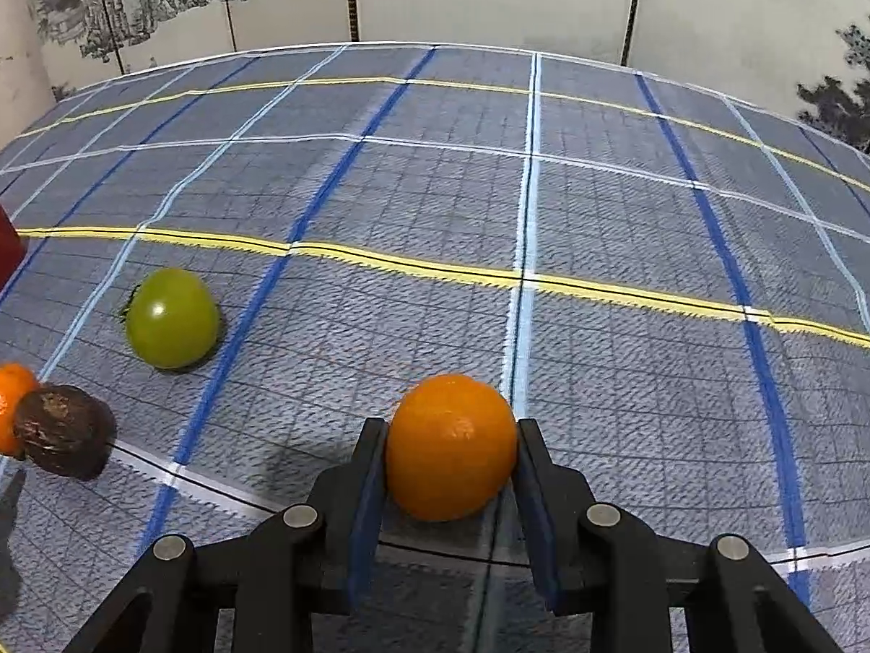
Input: How wide is the smooth orange fruit at <450, 453>, so I know how far to open the claw? (Unit: mm) Number only.
Output: 32
